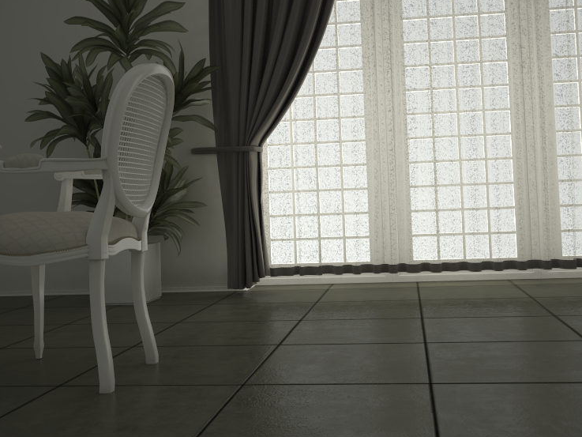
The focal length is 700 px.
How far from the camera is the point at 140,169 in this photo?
2.46 metres

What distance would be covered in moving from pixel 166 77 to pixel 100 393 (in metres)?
1.06

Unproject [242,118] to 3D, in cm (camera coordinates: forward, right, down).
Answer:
(446, -31, -64)

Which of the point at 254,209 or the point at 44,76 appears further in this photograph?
the point at 44,76

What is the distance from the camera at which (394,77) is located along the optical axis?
14.7ft

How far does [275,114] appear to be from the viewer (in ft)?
14.5

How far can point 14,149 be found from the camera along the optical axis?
197 inches

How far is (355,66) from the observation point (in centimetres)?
452

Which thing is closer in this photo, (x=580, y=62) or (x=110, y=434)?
(x=110, y=434)

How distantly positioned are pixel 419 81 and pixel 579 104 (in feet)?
3.36

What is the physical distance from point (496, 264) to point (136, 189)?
107 inches

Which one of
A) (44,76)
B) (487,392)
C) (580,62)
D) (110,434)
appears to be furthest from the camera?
(44,76)

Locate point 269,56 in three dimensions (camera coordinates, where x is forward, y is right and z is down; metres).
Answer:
(4.38, -0.14, -1.03)

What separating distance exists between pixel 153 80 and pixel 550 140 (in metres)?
2.92

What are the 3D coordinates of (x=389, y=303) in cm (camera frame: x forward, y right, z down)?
(385, 54, 47)

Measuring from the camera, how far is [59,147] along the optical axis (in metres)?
4.96

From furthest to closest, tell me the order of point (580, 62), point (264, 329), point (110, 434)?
point (580, 62)
point (264, 329)
point (110, 434)

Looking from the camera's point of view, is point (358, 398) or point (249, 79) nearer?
point (358, 398)

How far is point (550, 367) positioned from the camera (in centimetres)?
228

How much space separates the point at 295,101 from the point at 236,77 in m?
0.42

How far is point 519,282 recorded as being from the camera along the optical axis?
454 cm

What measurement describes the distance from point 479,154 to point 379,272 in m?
1.00

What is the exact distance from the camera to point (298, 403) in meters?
2.02
